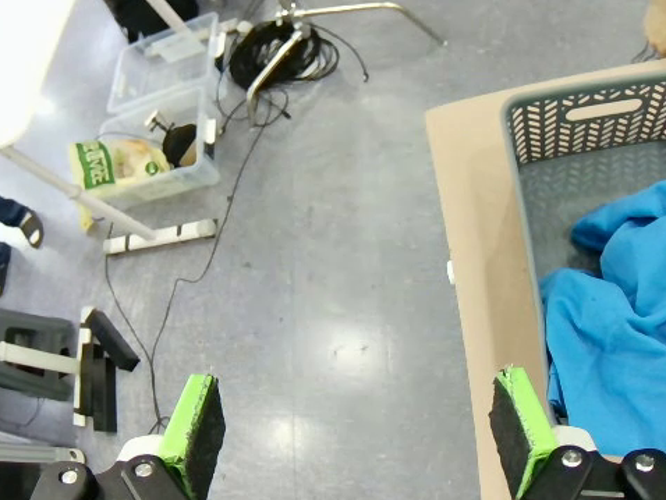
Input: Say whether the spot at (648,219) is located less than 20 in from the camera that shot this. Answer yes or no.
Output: yes
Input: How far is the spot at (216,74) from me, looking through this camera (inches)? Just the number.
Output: 71.8
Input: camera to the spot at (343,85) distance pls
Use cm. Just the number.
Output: 172.4
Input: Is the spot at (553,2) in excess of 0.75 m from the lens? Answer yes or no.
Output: yes
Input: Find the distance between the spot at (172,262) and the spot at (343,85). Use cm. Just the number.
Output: 88.1
